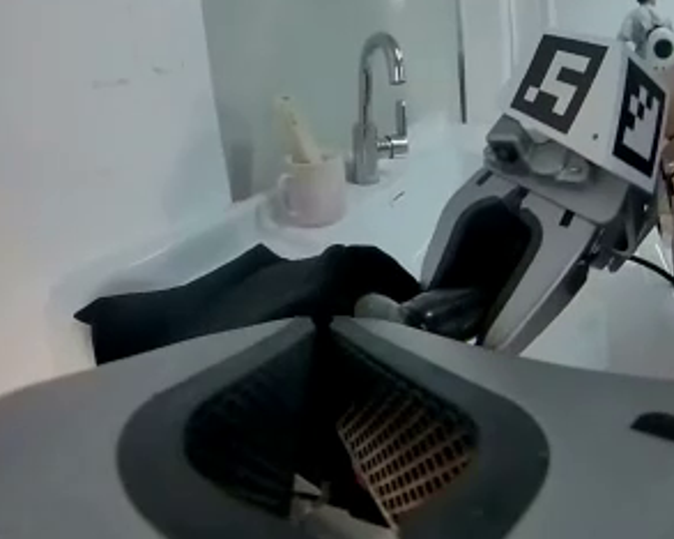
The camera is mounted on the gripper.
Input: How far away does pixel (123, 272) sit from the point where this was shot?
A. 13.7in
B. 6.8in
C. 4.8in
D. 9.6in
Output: A
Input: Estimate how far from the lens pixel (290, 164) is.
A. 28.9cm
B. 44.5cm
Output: B
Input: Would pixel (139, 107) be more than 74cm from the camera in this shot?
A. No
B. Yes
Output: A
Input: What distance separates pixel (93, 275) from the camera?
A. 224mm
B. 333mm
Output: B
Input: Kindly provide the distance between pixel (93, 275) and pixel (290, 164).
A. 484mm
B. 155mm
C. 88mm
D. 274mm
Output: D
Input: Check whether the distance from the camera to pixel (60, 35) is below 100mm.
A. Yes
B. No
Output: B
